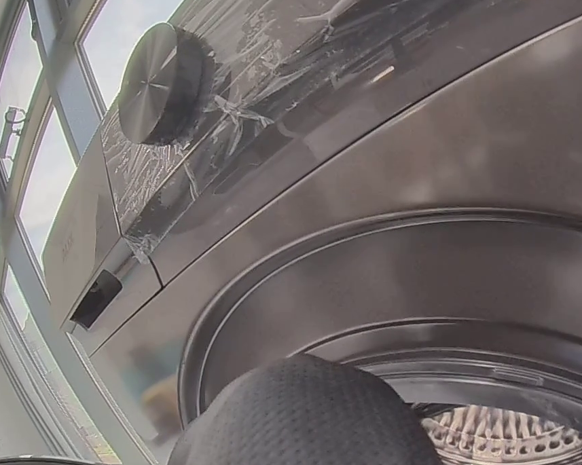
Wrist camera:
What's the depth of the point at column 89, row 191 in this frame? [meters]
The depth is 0.253 meters.
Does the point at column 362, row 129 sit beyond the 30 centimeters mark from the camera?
nope
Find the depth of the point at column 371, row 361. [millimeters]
Looks like 158 millimeters.
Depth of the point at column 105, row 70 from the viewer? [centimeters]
141.4 centimeters from the camera.
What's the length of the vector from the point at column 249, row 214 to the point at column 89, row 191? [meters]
Straight line: 0.155 meters.
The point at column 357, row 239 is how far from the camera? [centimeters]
Somewhere near 14.4 centimeters.
